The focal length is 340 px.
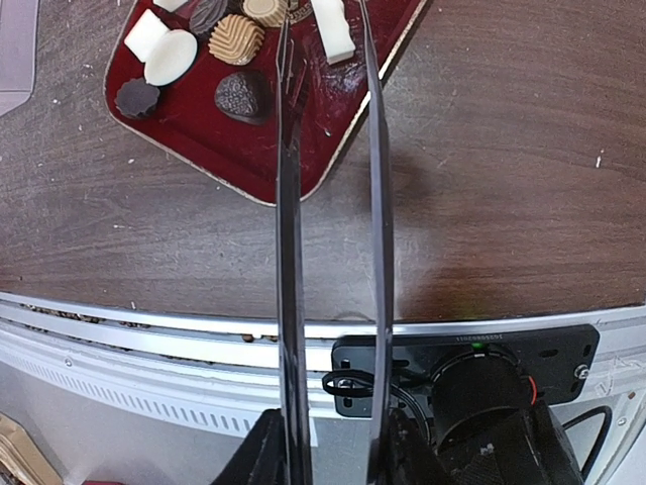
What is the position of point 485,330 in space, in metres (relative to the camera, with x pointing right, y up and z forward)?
(0.107, -0.062, 0.212)

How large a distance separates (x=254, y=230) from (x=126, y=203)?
10.7cm

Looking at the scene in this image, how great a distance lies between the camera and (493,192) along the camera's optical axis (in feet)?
0.610

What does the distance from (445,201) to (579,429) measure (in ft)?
0.860

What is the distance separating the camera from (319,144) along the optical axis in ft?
0.623

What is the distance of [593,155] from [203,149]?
24.6 centimetres

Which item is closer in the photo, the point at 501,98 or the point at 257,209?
the point at 501,98

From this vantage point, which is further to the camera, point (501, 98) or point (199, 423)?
point (199, 423)

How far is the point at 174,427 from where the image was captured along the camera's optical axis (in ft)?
0.954

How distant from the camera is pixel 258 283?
0.227m

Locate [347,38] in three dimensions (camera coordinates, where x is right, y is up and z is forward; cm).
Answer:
(1.0, 10.2, 15.4)

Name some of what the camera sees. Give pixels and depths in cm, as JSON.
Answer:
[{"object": "tray", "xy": [202, 141], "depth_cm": 19.9}, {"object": "dark heart", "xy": [242, 96], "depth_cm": 17.3}]

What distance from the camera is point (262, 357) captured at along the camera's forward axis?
24.4cm

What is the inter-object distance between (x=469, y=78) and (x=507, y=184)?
66 mm

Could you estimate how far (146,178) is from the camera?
21.7 cm

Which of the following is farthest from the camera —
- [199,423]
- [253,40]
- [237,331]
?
[199,423]

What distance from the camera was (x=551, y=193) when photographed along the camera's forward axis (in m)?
0.179

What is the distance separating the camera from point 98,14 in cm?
18.4
